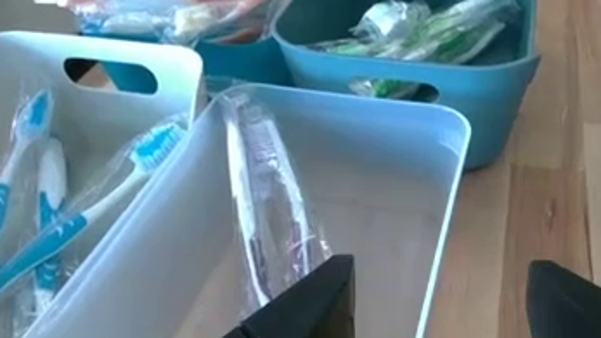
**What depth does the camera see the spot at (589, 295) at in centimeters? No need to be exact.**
Somewhere near 8 centimetres.

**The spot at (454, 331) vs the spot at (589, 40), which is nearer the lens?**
The spot at (454, 331) is in front.

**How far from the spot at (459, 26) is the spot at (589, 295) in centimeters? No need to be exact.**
Straight line: 32 centimetres.

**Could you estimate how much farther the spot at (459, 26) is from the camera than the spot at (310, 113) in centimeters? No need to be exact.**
Something like 8 centimetres.

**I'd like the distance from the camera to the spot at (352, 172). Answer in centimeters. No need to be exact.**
31 centimetres or so.

